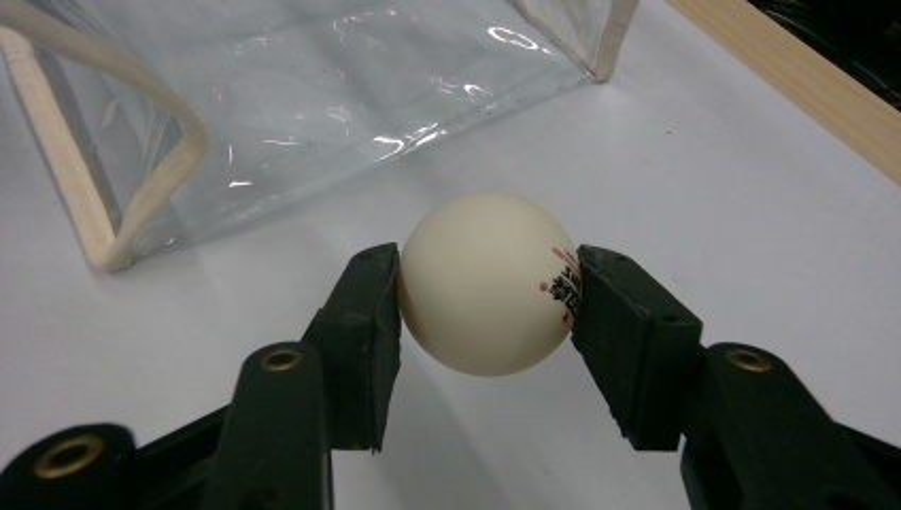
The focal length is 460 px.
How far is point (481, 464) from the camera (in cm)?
14.7
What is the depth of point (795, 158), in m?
0.231
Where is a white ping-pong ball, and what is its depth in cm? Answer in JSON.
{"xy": [487, 285], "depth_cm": 7.6}
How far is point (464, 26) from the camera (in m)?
0.255
